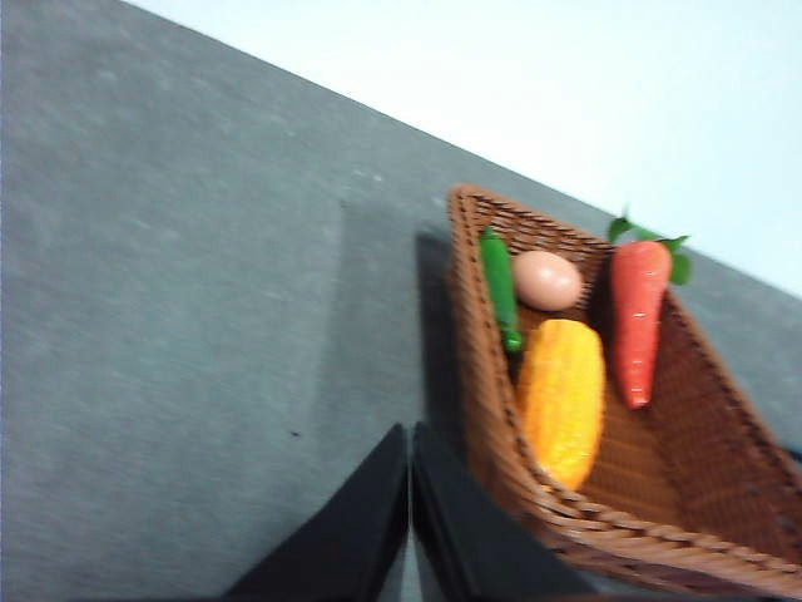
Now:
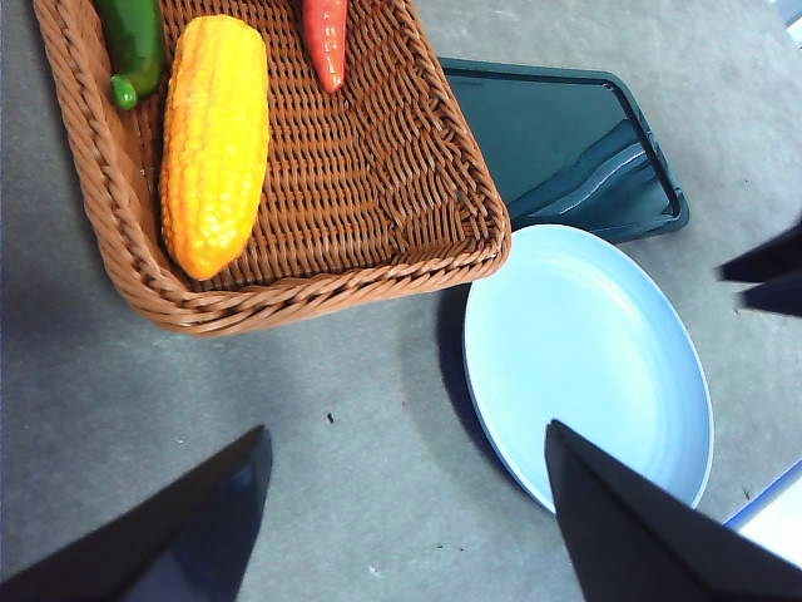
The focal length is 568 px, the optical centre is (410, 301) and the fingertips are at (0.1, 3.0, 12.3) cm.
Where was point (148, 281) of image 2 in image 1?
[524, 462]
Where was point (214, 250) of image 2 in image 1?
[563, 470]
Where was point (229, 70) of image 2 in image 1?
[583, 351]
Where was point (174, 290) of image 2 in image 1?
[546, 476]
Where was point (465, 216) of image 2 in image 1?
[793, 537]
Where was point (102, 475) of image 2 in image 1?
out of view
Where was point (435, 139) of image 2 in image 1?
[749, 460]
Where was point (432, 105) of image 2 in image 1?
[744, 432]
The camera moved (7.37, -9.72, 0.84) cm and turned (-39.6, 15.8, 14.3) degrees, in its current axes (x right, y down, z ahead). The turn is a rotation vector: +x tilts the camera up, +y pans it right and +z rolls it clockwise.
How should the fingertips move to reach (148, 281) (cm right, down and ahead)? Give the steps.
In image 1: (524, 462)
Lens distortion: small
With the camera's turn undone = (524, 462) rotated by (39.6, -15.8, -14.3) degrees = (348, 38)
Parallax in y = 38 - 281 = -243 px
Pixels from centre = 38 - 301 = -263 px
Depth = (focal length · move down - pixels from centre · move ahead) / parallax = (568 · (-9.72) - (-263) · 0.84) / (-243) = (-5520.96 - (-220.92)) / (-243) = -5300.04 / (-243) = 21.8 cm
Right of the camera = (x - centre x) · depth / focal length = (148 - 410) · 21.8 / 568 = -10.1 cm
Down from the camera = (y - centre y) · depth / focal length = (281 - 301) · 21.8 / 568 = -0.8 cm
From the fingertips = (right, down, depth) - fingertips = (-10.1, -0.8, 21.8) - (0.1, 3.0, 12.3) = (-10.2, -3.8, 9.5) cm
Is that point where the fingertips would close? no
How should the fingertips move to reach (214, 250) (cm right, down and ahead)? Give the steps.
In image 1: (563, 470)
Lens distortion: small
With the camera's turn undone = (563, 470) rotated by (39.6, -15.8, -14.3) degrees = (388, 37)
Parallax in y = 37 - 250 = -213 px
Pixels from centre = 37 - 301 = -264 px
Depth = (focal length · move down - pixels from centre · move ahead) / parallax = (568 · (-9.72) - (-264) · 0.84) / (-213) = (-5520.96 - (-221.76)) / (-213) = -5299.2 / (-213) = 24.9 cm
Right of the camera = (x - centre x) · depth / focal length = (214 - 410) · 24.9 / 568 = -8.6 cm
Down from the camera = (y - centre y) · depth / focal length = (250 - 301) · 24.9 / 568 = -2.2 cm
From the fingertips = (right, down, depth) - fingertips = (-8.6, -2.2, 24.9) - (0.1, 3.0, 12.3) = (-8.7, -5.2, 12.6) cm
Is that point where the fingertips would close? no
